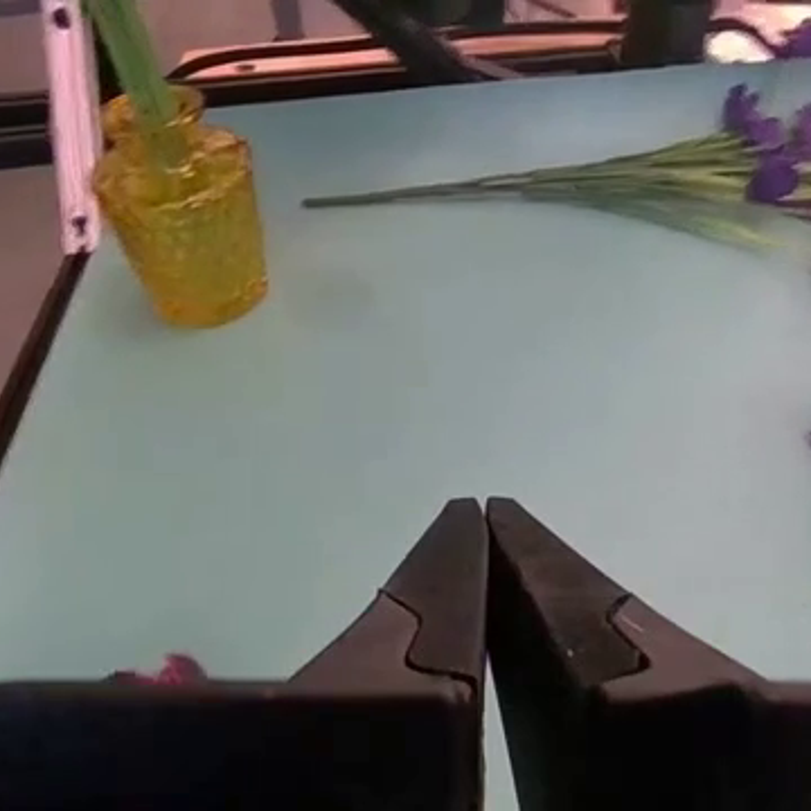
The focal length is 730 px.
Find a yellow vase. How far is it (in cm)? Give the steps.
Pixel: (176, 190)
Opposite edges: (164, 126), (195, 324)
Apparent span = sqrt((195 - 164)^2 + (324 - 126)^2) = 200 px
Real span: about 9.2 cm
Depth = focal length * real span / apparent span = 730 * 9.2 / 200 = 33.6 cm
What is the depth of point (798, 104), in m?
0.448
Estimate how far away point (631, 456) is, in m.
0.291
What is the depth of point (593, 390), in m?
0.316
